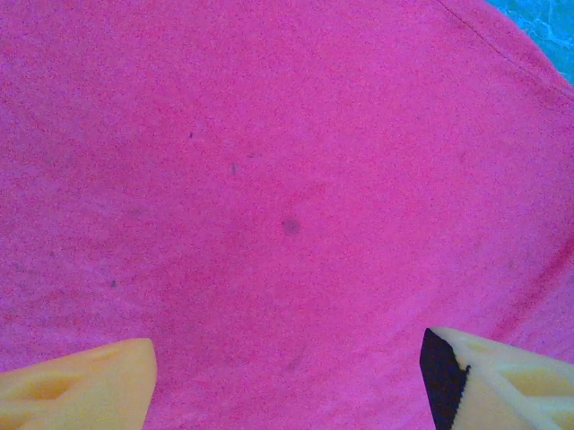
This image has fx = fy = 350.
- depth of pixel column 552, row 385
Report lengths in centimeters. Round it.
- 7 cm.
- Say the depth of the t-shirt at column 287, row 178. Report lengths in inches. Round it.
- 7 in.
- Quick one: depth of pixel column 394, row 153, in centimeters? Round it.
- 21 cm.
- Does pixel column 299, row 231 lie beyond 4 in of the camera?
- Yes.
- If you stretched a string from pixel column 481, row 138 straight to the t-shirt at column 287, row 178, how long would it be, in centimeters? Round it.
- 15 cm.
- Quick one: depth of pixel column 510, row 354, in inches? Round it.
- 3 in.
